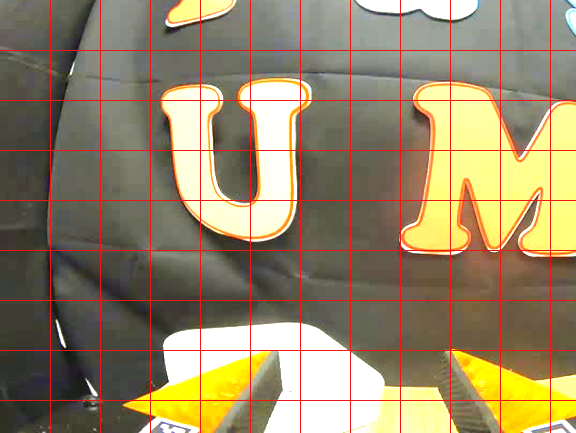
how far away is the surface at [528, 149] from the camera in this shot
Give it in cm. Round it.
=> 46
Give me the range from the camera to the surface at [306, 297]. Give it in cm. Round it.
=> 64
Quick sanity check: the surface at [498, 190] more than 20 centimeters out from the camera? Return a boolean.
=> true
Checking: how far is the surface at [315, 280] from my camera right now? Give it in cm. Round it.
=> 63
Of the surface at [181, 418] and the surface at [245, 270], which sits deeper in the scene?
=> surface at [245, 270]
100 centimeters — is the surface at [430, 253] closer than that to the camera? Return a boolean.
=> true
